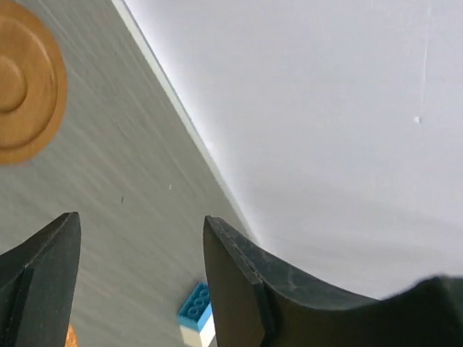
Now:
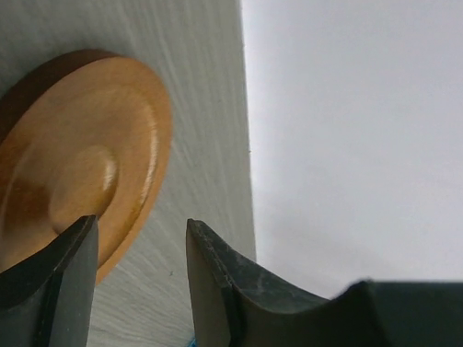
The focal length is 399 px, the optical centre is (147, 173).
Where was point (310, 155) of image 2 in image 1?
[221, 98]
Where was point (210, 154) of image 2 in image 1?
[123, 96]
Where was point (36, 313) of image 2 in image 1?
on the gripper
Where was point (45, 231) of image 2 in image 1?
out of view
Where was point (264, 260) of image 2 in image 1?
[264, 241]
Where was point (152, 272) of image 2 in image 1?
[98, 188]
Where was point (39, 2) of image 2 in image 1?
out of view
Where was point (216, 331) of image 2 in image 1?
on the gripper
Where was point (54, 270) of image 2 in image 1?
on the gripper
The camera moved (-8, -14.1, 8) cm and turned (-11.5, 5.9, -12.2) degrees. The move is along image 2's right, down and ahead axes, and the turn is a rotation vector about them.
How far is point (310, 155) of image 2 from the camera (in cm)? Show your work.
Same point in image 1: (221, 98)
Lens distortion: small
Without the rotation = (221, 98) rotated by (11.5, -5.9, 12.2) degrees = (206, 27)
Parallax in y = 27 − 155 = -128 px
Pixels from centre = 27 − 173 = -146 px
Depth = (focal length × move down − pixels from centre × move ahead) ÷ parallax = (399 × (-14.1) − (-146) × 8) ÷ (-128) = (-5625.9 − (-1168)) ÷ (-128) = -4457.9 ÷ (-128) = 34.8 cm
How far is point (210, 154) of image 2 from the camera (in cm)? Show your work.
Same point in image 1: (123, 96)
Lens distortion: small
Without the rotation = (123, 96) rotated by (11.5, -5.9, 12.2) degrees = (106, -1)
Parallax in y = -1 − 154 = -155 px
Pixels from centre = -1 − 173 = -174 px
Depth = (focal length × move down − pixels from centre × move ahead) ÷ parallax = (399 × (-14.1) − (-174) × 8) ÷ (-155) = (-5625.9 − (-1392)) ÷ (-155) = -4233.9 ÷ (-155) = 27.3 cm
